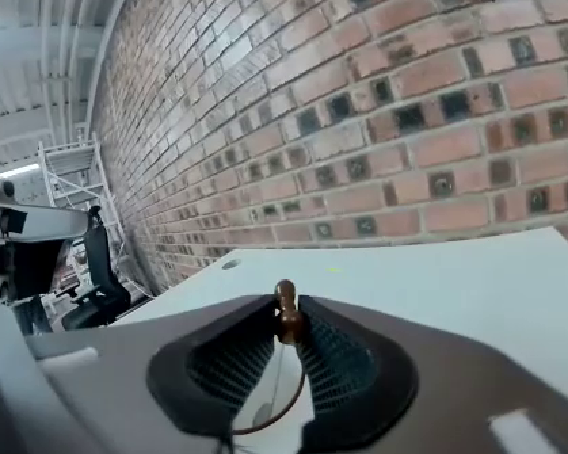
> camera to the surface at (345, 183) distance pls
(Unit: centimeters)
Approx. 39.1 centimeters.
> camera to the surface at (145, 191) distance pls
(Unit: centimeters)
Approx. 107.3 centimeters.
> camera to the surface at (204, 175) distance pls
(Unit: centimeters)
Approx. 65.6 centimeters.
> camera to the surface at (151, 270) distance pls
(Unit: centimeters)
Approx. 167.5 centimeters.
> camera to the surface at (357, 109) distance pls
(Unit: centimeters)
Approx. 31.6 centimeters.
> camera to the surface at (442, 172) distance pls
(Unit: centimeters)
Approx. 27.9 centimeters.
